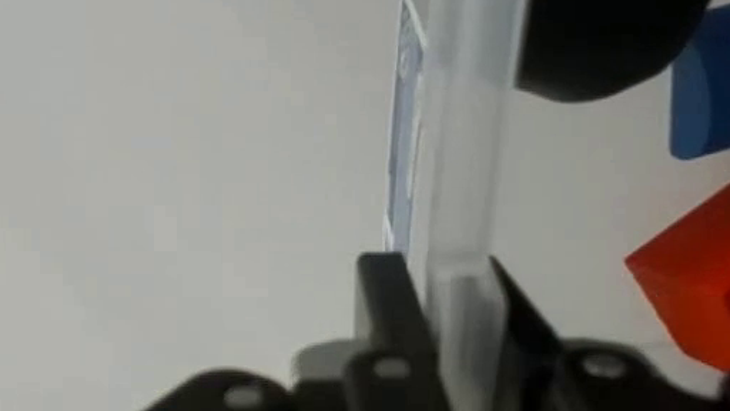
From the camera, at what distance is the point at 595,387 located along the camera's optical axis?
0.413 ft

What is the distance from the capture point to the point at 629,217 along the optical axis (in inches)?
14.32

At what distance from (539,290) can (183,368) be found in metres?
0.143

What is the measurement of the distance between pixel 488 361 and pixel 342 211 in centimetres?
22.4

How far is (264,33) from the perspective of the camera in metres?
0.341

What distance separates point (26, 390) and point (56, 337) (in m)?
0.034

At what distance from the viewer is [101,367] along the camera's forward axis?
42.0 centimetres

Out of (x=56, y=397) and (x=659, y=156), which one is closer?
(x=659, y=156)

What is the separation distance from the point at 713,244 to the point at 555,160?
58 mm

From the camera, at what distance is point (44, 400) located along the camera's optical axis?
1.419 feet

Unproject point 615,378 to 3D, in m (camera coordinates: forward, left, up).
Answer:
(0.129, -0.029, -0.021)

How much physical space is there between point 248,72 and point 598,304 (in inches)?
5.86

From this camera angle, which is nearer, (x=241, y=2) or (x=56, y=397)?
(x=241, y=2)

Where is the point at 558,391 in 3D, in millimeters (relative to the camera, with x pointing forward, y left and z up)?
(127, -22, -22)

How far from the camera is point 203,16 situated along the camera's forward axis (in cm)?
34.0

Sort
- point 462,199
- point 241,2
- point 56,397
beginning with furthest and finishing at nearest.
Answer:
1. point 56,397
2. point 241,2
3. point 462,199

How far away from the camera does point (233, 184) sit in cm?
37.1

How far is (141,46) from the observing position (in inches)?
13.66

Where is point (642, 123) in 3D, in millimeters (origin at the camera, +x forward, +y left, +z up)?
(346, -87, 26)

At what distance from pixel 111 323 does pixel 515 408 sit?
29.2 cm

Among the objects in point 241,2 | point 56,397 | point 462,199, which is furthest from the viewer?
point 56,397

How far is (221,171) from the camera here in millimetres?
369
